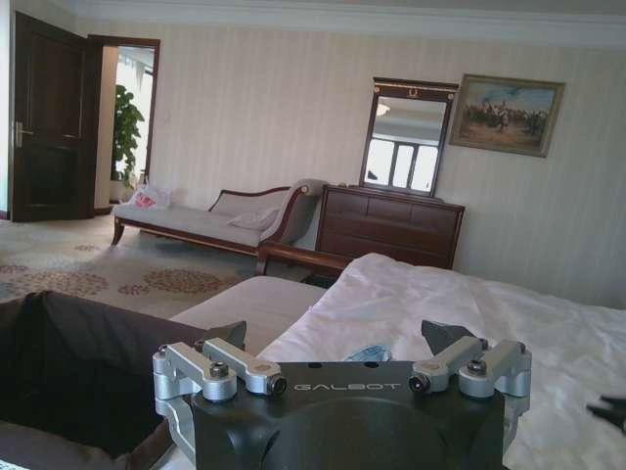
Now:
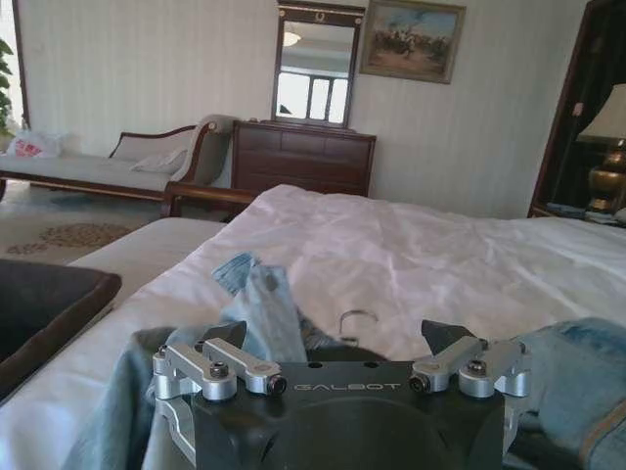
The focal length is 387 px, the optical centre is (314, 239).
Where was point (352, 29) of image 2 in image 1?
[444, 104]
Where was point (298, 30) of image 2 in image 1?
[390, 103]
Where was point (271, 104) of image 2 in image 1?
[360, 170]
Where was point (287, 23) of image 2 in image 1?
[381, 98]
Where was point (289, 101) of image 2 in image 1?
[376, 167]
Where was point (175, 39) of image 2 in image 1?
[278, 111]
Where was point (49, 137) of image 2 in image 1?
[162, 191]
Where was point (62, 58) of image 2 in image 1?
[182, 125]
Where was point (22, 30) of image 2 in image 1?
[156, 103]
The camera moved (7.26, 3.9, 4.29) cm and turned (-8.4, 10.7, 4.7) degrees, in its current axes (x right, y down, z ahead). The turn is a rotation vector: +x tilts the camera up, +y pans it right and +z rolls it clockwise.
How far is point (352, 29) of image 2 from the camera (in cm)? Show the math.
In image 1: (444, 104)
Lens distortion: small
Without the rotation = (444, 104) rotated by (8.4, -10.7, -4.7) degrees = (359, 36)
Disparity in x = 359 − 352 = 7 px, too small to triangulate
Depth by eye ≈ 318.7 cm
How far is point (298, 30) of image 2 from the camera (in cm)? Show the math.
In image 1: (390, 103)
Lens distortion: small
Without the rotation = (390, 103) rotated by (8.4, -10.7, -4.7) degrees = (305, 35)
Disparity in x = 305 − 298 = 7 px, too small to triangulate
Depth by eye ≈ 320.8 cm
